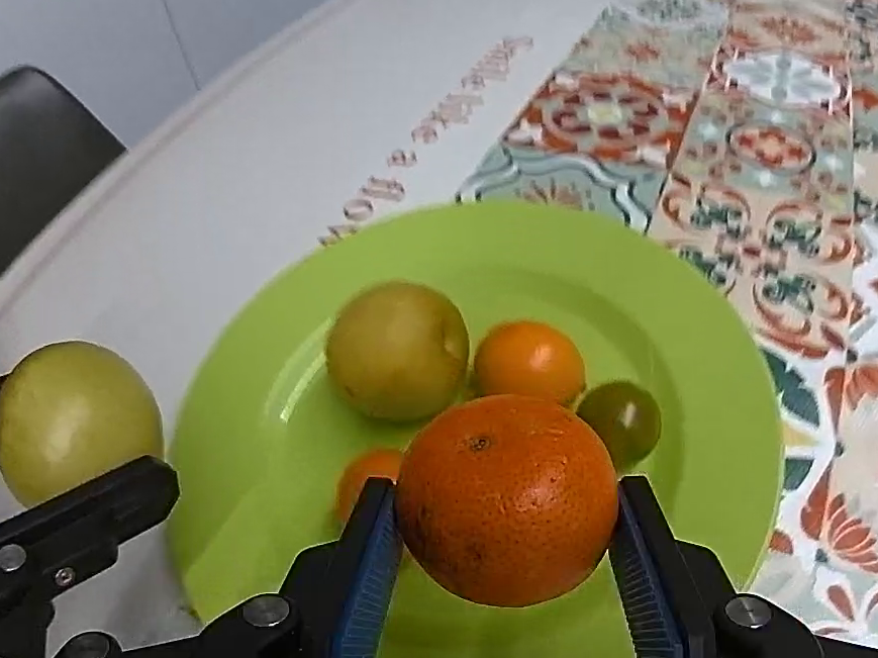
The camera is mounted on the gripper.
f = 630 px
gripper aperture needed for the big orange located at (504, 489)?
1.5 inches
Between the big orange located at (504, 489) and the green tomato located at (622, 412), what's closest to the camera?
The big orange
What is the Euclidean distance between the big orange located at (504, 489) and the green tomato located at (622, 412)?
4.0 inches
